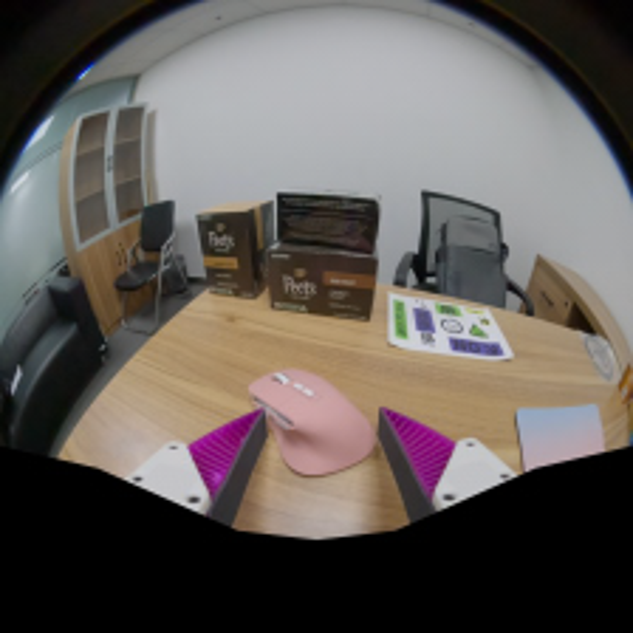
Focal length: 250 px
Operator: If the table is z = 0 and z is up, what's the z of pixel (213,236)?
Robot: about 4.4 inches
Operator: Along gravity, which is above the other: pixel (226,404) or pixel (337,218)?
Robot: pixel (337,218)
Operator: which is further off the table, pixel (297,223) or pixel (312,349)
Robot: pixel (297,223)
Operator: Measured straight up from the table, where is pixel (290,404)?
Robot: about 1.7 inches
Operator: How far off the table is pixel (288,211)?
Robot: about 5.8 inches
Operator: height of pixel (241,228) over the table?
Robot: about 4.8 inches
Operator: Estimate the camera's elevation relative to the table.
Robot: about 8.1 inches
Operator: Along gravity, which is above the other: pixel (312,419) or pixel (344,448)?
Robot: pixel (312,419)
